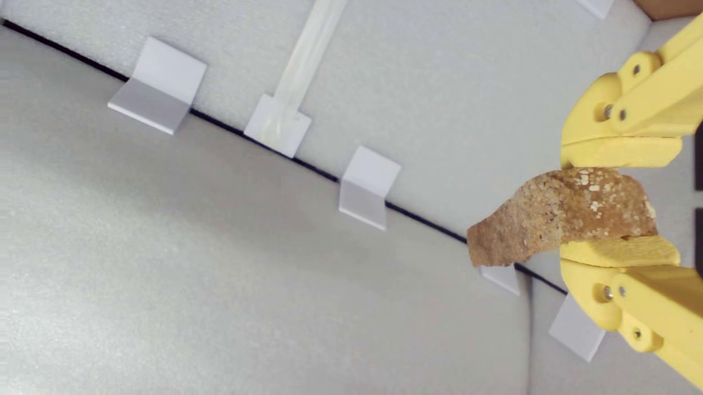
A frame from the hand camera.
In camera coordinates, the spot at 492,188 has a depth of 25.7 inches.
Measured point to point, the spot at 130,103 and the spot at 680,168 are 27.6 inches apart.
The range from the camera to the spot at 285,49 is 21.1 inches.
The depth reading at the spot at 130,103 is 19.3 inches.
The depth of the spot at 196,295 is 16.8 inches.
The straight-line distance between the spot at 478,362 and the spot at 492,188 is 10.4 inches.
